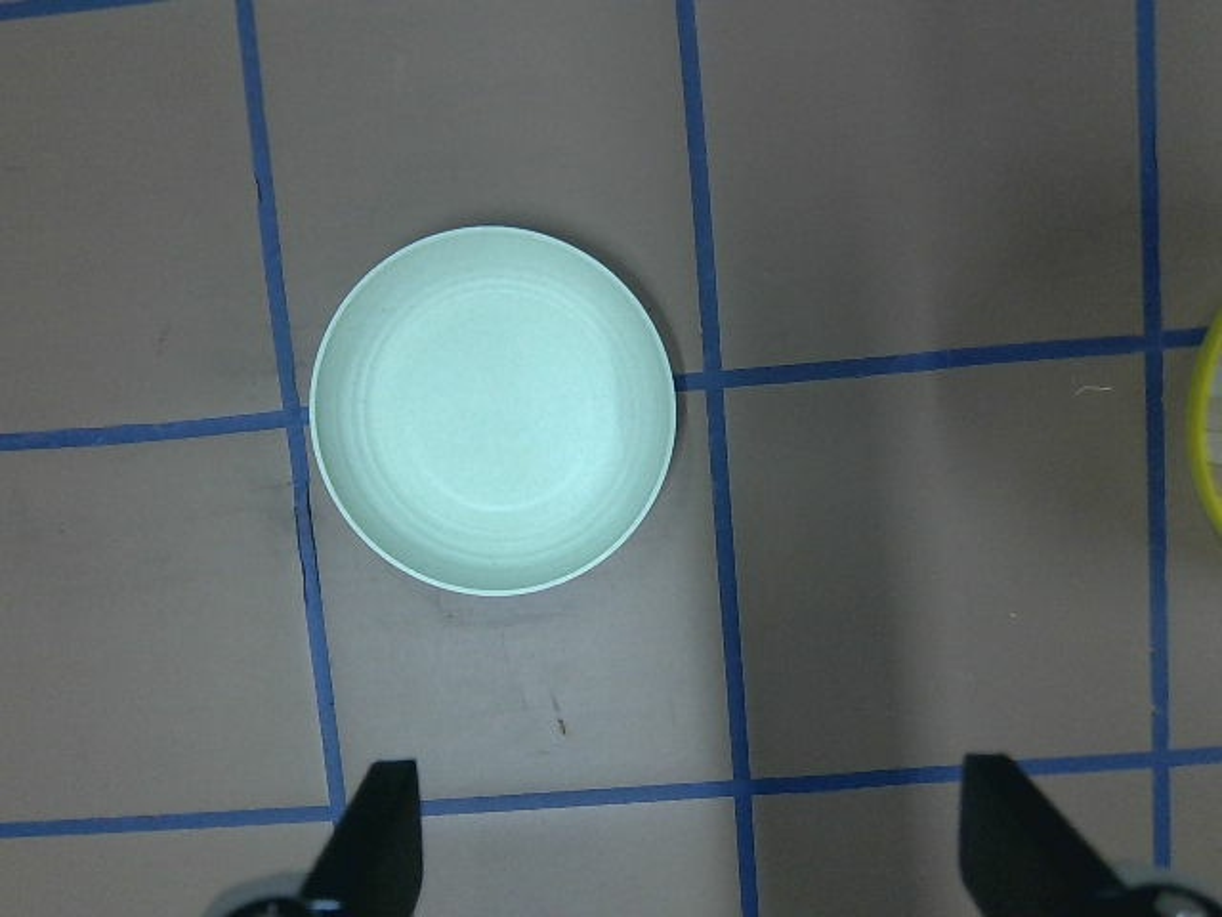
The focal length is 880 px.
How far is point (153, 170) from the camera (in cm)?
49.9
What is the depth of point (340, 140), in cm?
49.3
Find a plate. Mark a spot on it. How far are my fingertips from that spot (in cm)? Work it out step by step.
Where the fingertips would meet: at (684, 778), depth ≈ 16.0 cm
Plate: at (493, 383), depth ≈ 50.0 cm
Forward = object depth - fingertip depth = 50.0 - 16.0 = 34.0 cm
Right of the fingertips ≈ -8.3 cm
Down from the fingertips ≈ -10.0 cm
Total distance = sqrt(forward^2 + right^2 + down^2) = sqrt(34.0^2 + (-8.3)^2 + (-10.0)^2) = 36.4 cm
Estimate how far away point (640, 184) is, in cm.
48.9
